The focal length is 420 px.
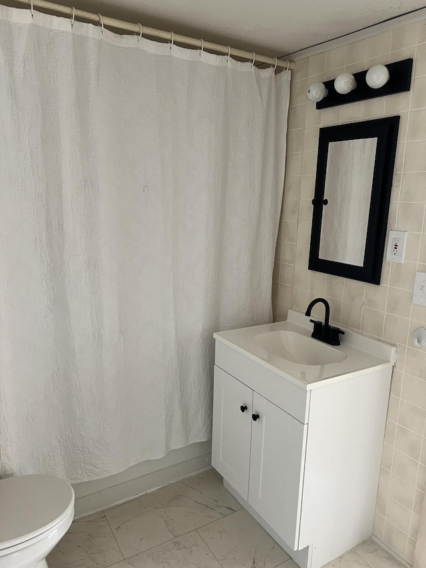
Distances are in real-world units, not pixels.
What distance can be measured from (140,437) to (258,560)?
2.47 feet

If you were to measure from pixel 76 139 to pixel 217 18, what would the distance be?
30.9 inches

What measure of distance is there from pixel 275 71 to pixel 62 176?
1.29 metres

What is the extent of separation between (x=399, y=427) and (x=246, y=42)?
1.91m

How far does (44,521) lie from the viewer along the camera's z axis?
4.81 ft

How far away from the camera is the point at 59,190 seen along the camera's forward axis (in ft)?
5.61

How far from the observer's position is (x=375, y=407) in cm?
179

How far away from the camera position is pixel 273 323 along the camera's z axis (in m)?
2.32

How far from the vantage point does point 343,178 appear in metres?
1.96

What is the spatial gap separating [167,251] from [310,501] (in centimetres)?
122

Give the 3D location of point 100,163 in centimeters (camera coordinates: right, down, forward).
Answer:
(-47, -50, 177)

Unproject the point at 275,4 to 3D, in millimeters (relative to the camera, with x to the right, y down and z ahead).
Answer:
(240, -1066, 1621)

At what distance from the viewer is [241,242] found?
7.31 ft

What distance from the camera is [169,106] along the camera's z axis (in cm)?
189

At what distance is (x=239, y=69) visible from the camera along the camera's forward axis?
80.5 inches

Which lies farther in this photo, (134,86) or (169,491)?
(169,491)

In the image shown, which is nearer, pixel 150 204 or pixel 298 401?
pixel 298 401

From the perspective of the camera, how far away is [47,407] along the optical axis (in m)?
1.82

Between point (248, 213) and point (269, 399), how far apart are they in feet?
3.16

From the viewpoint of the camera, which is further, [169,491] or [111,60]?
[169,491]

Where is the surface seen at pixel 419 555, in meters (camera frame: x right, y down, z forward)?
(0.83, 1.10, 1.71)
